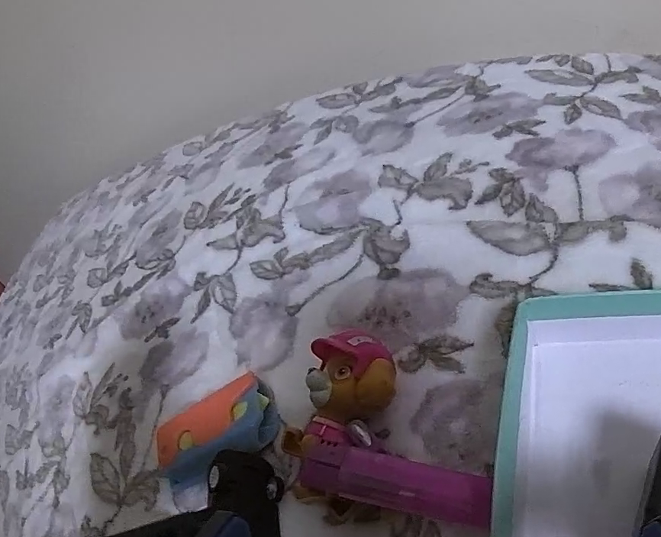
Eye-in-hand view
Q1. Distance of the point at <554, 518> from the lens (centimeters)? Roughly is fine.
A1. 14 cm

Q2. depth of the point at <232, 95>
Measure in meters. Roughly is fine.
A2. 0.55 m

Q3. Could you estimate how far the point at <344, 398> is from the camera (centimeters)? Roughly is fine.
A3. 18 cm

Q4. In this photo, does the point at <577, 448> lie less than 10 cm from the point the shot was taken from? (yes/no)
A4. No

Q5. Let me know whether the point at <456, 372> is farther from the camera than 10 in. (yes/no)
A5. No

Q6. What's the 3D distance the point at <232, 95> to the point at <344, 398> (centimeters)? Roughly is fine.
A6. 47 cm

